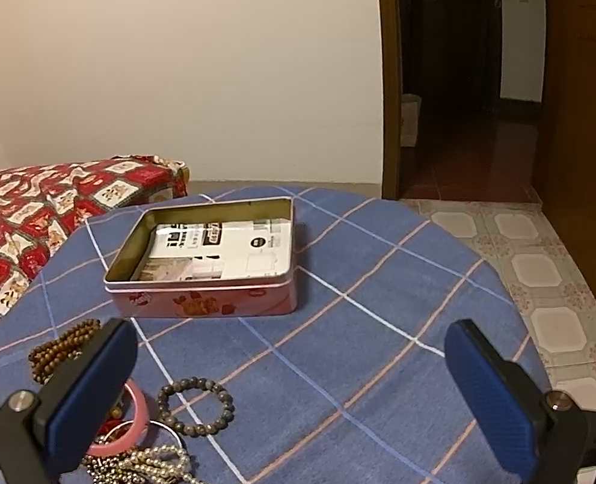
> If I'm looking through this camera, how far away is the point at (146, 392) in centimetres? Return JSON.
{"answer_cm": 28.7}
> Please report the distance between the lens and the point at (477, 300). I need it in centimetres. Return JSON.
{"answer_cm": 32.3}
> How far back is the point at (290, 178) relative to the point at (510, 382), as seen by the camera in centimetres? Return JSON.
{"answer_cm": 160.5}
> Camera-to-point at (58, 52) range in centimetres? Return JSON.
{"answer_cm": 141.8}
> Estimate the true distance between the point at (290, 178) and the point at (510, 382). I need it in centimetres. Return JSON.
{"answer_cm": 164.0}
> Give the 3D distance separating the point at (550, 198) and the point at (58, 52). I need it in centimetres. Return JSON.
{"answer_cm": 253.5}
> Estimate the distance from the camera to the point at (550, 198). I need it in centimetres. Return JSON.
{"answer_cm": 140.8}
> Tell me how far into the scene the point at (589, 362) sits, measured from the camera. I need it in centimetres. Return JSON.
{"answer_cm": 82.0}
